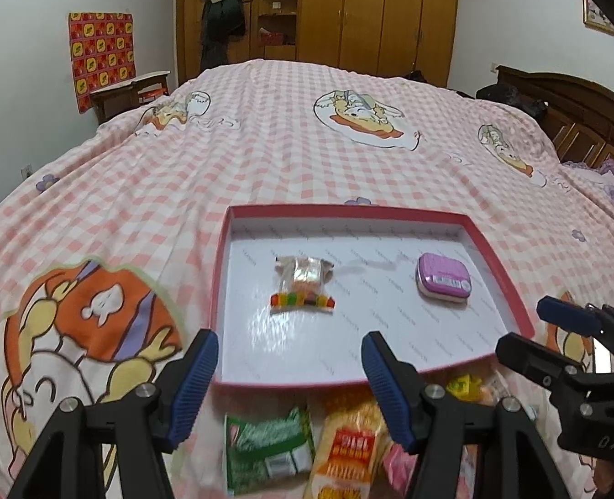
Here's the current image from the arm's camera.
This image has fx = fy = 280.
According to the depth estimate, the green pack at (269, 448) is 127 mm from the camera.
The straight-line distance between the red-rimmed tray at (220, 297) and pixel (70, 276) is 153 mm.
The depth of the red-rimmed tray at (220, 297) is 204 mm.
